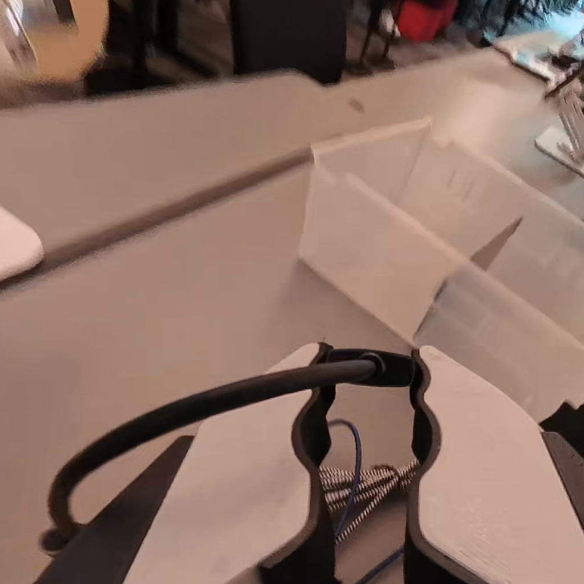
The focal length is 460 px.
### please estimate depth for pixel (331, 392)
4.5 inches.

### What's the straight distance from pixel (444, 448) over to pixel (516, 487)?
0.6 inches.

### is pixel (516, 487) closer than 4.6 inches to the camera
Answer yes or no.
Yes.

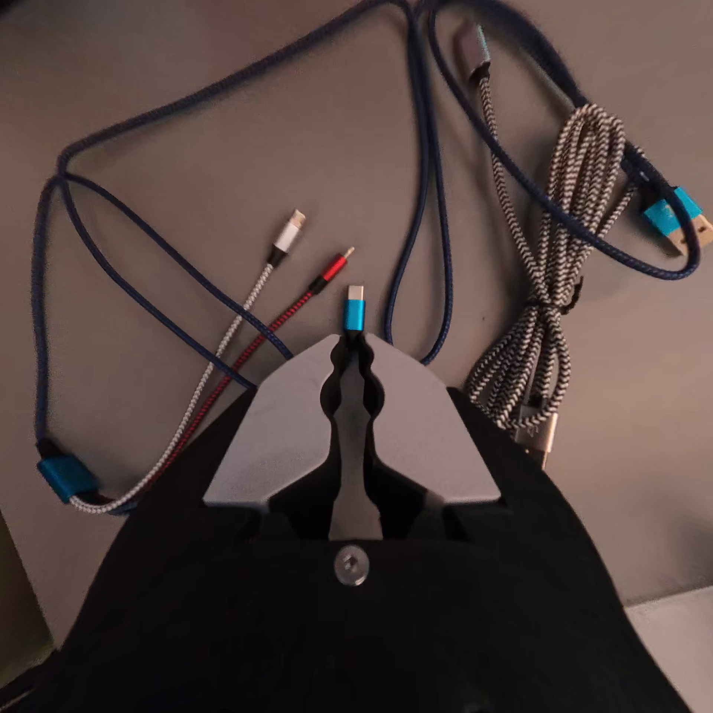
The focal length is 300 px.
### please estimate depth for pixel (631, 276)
5.3 inches.

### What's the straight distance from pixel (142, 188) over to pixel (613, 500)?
11.0 inches.

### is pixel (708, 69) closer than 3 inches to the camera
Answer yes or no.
No.

